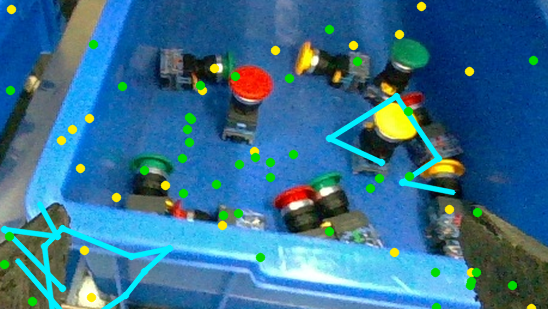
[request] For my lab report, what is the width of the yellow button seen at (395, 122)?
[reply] The yellow button seen at (395, 122): about 1.6 inches.
